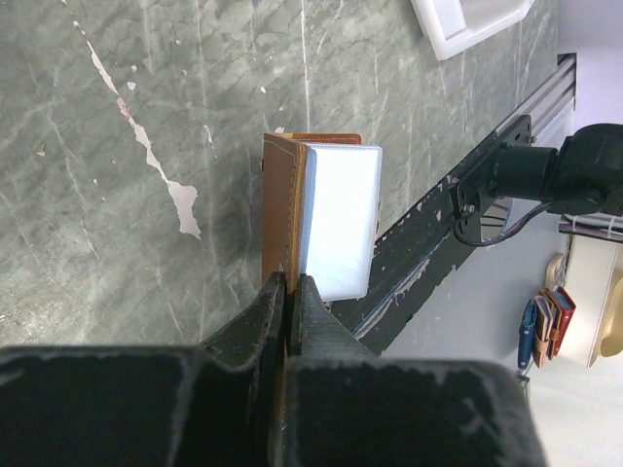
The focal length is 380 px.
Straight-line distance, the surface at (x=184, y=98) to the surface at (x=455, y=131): 30.1 cm.
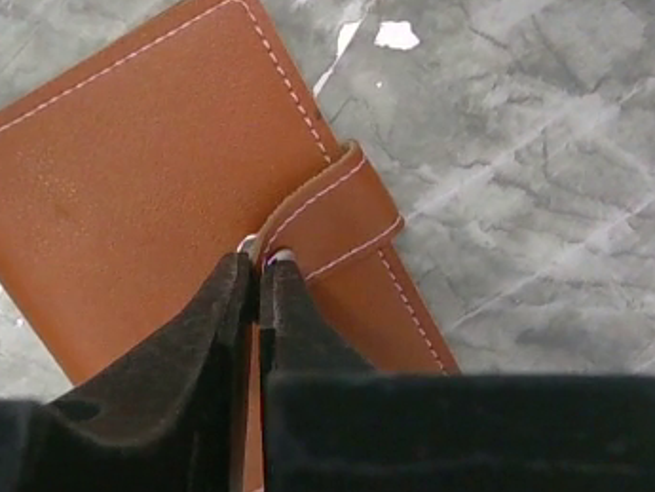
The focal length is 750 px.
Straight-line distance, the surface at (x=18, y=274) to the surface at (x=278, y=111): 7.3 cm.
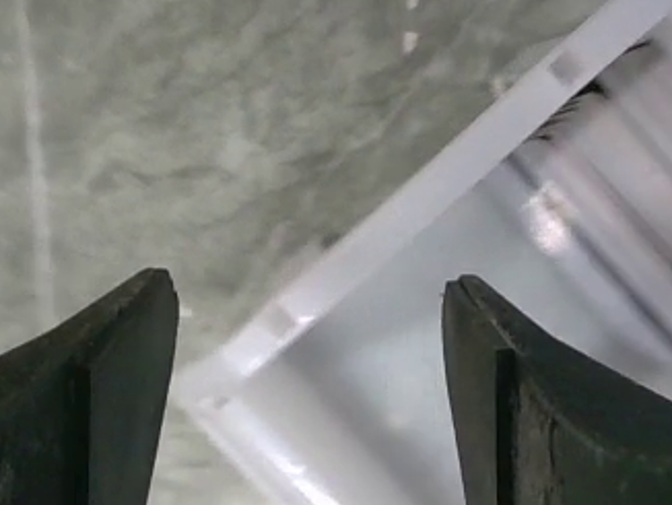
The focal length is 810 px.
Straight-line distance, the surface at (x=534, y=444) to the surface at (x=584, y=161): 16.1 cm.
